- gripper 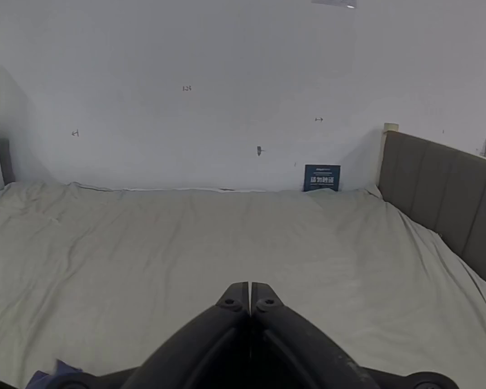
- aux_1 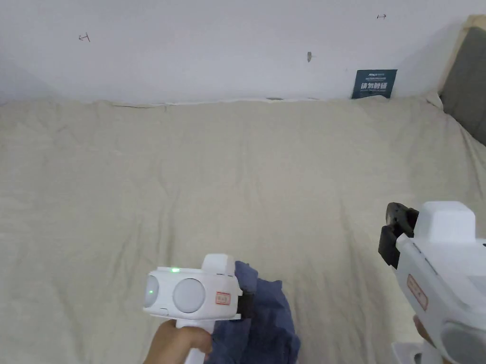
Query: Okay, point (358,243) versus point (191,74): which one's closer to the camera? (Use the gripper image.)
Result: point (358,243)
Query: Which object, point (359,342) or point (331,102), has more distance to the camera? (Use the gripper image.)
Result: point (331,102)
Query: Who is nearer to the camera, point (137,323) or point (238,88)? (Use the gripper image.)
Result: point (137,323)
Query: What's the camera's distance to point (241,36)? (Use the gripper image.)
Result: about 100.0cm
